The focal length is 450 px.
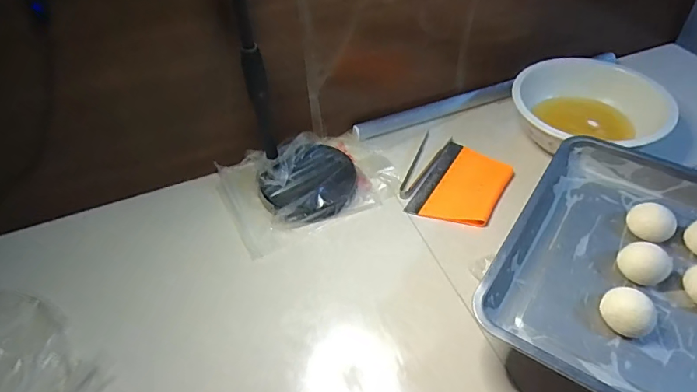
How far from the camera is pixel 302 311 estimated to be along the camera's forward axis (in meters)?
0.647

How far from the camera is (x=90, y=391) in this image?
0.582 meters

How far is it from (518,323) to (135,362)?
50.4 centimetres

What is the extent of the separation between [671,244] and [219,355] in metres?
0.637

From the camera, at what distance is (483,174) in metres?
0.793

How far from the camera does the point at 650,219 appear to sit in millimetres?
615

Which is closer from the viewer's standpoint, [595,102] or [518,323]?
[518,323]

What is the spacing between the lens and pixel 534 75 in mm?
872

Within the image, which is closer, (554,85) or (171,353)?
(171,353)

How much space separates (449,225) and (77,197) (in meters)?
0.749

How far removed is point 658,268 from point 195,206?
0.707m

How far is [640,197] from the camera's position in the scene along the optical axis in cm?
67.4

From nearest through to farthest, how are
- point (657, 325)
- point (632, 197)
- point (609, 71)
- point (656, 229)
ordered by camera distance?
point (657, 325), point (656, 229), point (632, 197), point (609, 71)

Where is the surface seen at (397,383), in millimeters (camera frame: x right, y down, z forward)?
(60, 233, 557)

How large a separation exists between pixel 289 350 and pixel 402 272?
19.6 cm

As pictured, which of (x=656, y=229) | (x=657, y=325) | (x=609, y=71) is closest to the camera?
(x=657, y=325)

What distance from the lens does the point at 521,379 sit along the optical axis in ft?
1.802

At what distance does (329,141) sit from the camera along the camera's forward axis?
0.880m

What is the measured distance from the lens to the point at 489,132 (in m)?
0.873

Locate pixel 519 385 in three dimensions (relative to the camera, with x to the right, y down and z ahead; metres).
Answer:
(0.209, 0.231, 0.548)

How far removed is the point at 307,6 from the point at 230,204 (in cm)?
37.0

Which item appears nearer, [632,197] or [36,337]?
[36,337]

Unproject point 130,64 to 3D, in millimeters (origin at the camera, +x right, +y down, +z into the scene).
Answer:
(-398, -239, 818)
